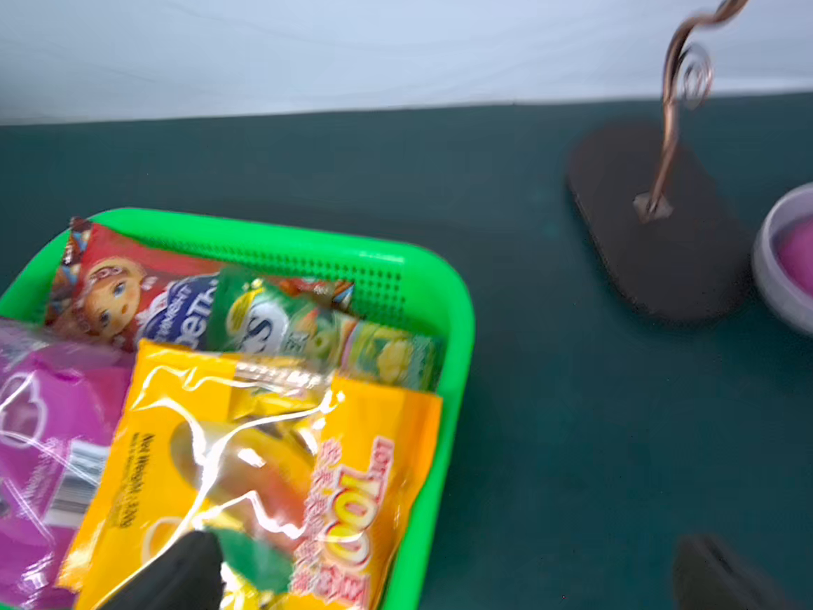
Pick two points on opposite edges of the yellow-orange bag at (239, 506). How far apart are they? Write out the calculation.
Real size ≈ 16.5 cm
Edges: (103, 474), (398, 545)
Size in the image = √((398 − 103)² + (545 − 474)²) = 303 px
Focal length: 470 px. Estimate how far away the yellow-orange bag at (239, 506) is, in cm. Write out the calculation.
Depth = focal length × real size ÷ size in the image = 470 × 16.5 ÷ 303 = 25.6 cm
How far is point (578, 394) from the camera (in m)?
0.386
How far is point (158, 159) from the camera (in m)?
0.607
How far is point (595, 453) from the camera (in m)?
0.362
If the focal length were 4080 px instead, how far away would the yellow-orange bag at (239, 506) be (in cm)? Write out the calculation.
Depth = focal length × real size ÷ size in the image = 4080 × 16.5 ÷ 303 = 222.2 cm
